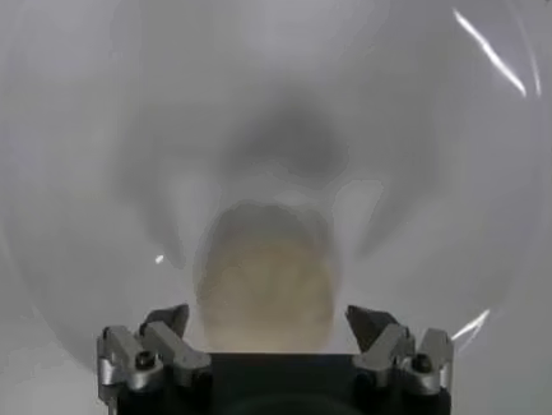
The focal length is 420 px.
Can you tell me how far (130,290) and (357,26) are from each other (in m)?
0.204

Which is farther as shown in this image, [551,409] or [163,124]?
[551,409]

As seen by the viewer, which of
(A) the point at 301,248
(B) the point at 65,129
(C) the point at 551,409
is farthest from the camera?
(C) the point at 551,409

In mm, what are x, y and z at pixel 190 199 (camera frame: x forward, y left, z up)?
(247, 51, 5)

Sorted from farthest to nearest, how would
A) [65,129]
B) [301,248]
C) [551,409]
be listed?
[551,409] → [301,248] → [65,129]

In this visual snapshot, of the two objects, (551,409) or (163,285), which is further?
(551,409)

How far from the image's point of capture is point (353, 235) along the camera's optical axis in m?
0.265

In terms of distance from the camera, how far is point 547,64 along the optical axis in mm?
274

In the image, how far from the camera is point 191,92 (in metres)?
0.241

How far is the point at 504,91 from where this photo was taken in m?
0.260

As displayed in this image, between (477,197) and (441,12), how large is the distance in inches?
4.47

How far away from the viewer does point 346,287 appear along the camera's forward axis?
0.875 ft

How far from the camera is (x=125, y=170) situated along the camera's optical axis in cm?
23.7

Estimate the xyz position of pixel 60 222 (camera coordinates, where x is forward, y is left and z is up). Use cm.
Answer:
(22.8, 12.2, -0.9)

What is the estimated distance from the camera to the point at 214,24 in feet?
0.777

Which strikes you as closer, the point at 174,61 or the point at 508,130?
the point at 174,61

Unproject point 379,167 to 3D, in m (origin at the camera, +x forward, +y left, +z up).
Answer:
(0.262, -0.063, 0.024)

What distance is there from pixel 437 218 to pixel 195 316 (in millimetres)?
164

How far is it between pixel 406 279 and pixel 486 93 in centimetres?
12.3

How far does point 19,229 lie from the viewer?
22.2cm

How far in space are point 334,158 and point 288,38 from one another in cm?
7.5

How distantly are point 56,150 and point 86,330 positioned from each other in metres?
0.104

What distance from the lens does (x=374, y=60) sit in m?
0.253
